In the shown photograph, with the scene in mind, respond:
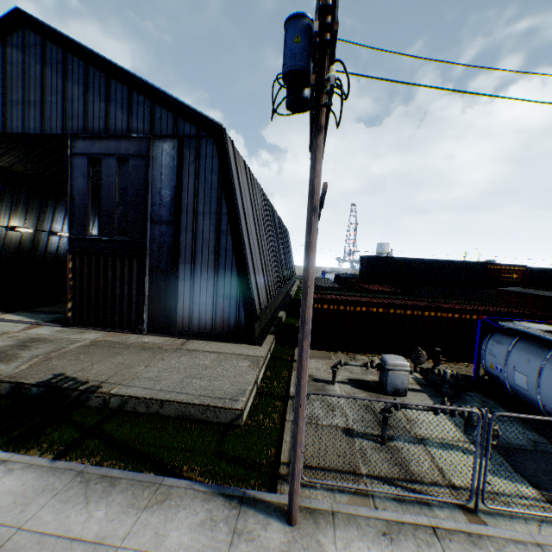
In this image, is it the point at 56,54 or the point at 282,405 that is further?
the point at 56,54

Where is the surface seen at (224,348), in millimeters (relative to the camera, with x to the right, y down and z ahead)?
(-2523, 3541, 13570)

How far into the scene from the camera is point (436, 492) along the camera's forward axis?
619 cm

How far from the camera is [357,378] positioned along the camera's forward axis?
39.9 ft

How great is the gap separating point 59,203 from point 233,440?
35.2 metres

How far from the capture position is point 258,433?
8008 mm

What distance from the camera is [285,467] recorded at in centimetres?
666

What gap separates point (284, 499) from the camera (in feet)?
18.9

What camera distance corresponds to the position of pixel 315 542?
494cm

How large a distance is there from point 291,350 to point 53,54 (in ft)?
68.4

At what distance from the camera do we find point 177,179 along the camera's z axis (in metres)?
14.4

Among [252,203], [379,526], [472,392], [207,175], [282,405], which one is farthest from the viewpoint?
[252,203]

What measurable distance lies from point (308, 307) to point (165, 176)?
13.0 meters

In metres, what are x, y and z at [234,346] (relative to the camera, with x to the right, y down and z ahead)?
(-2.11, 3.55, 13.92)

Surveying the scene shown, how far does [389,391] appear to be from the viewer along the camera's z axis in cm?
1063

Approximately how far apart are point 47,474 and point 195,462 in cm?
311

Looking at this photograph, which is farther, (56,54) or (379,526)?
(56,54)

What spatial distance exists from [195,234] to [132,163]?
500 cm

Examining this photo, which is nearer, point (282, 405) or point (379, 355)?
point (282, 405)

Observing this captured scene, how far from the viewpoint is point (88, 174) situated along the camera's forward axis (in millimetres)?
14898

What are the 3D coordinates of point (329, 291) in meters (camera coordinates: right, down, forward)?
(3.98, 1.11, 20.36)

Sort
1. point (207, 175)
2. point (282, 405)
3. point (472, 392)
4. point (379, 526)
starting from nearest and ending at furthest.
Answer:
point (379, 526) → point (282, 405) → point (472, 392) → point (207, 175)

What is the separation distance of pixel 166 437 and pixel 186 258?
9.16m
